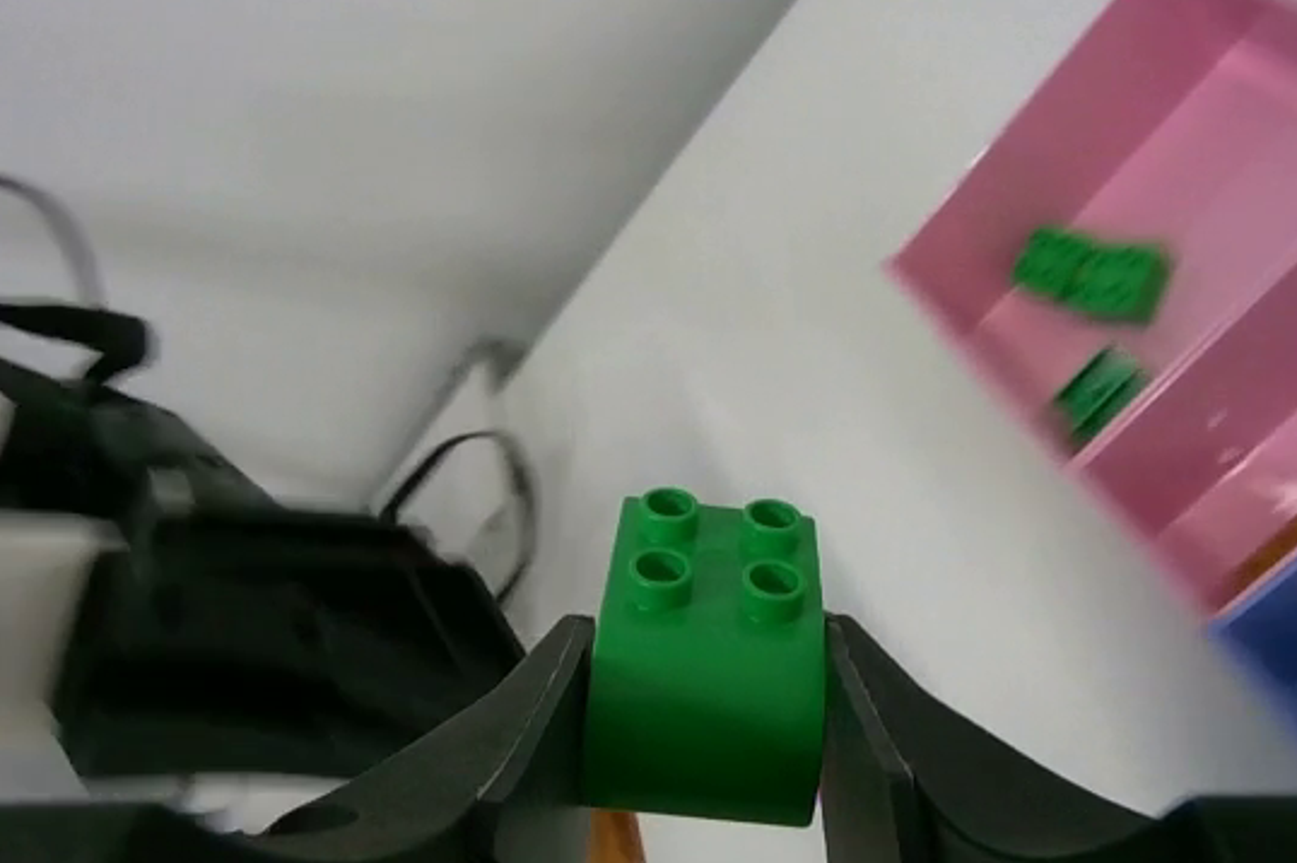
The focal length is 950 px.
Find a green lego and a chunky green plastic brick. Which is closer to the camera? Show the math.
Green lego: at (702, 726), depth ≈ 12.4 cm
Chunky green plastic brick: at (1047, 268), depth ≈ 42.4 cm
Depths: 12.4 < 42.4
Closer: green lego
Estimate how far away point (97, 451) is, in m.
0.291
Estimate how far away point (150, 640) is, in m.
0.222
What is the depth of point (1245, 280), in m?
0.374
